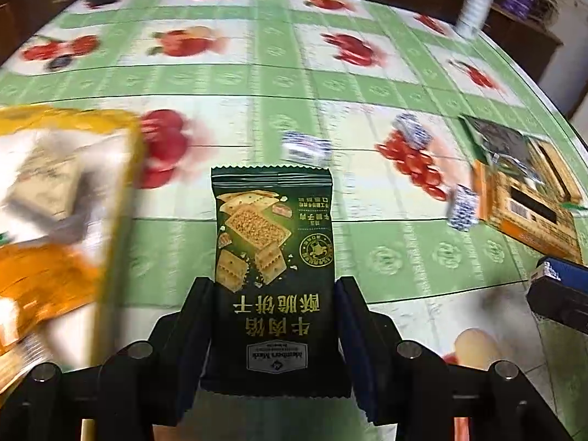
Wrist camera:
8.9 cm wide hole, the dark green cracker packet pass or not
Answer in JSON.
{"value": true}
